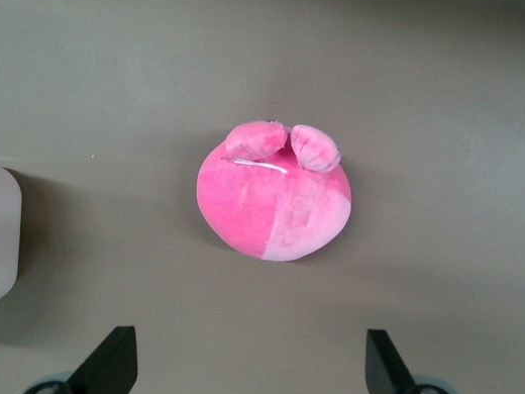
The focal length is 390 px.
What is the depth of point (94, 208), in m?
0.551
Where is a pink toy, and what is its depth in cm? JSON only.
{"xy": [273, 192], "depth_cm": 41.0}
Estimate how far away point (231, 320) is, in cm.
56.4
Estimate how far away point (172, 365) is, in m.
0.572
